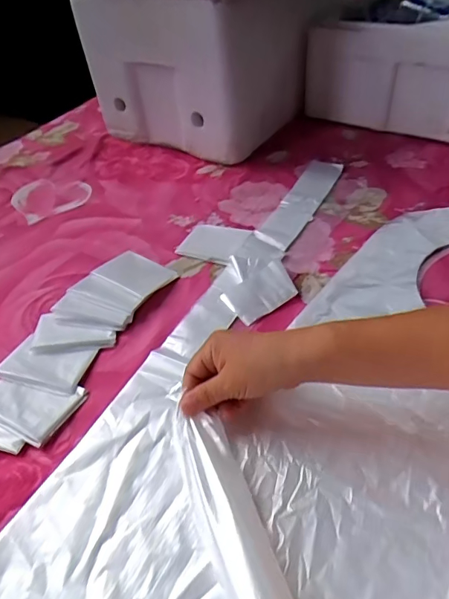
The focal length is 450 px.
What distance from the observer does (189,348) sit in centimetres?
45.8

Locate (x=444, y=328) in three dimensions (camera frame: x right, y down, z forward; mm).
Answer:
(154, 20, 317)

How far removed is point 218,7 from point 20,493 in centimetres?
57.5

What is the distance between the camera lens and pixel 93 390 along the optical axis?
0.434 metres

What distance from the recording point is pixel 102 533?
33.9 centimetres

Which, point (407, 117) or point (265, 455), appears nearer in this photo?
point (265, 455)

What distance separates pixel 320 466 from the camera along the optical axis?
36.4 centimetres

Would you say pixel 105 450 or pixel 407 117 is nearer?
pixel 105 450

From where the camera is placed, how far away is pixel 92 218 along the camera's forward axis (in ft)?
2.065

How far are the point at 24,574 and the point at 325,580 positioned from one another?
8.30 inches

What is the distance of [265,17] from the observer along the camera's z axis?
61.8 centimetres

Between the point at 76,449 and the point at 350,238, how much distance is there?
39.1cm

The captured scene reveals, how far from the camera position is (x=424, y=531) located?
323 millimetres

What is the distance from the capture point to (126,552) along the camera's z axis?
327 millimetres

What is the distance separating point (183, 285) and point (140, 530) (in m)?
0.265

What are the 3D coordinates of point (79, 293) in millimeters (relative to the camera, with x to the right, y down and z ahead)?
(-160, -6, 503)

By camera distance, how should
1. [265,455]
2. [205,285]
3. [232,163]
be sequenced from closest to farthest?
[265,455] → [205,285] → [232,163]

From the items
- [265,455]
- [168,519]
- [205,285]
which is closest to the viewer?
[168,519]

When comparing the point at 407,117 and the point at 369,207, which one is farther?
the point at 407,117

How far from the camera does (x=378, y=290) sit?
49.4 centimetres

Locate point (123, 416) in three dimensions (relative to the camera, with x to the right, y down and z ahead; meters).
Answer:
(-0.091, 0.105, 0.408)

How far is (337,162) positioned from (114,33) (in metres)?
0.373

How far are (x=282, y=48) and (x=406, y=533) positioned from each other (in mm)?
664
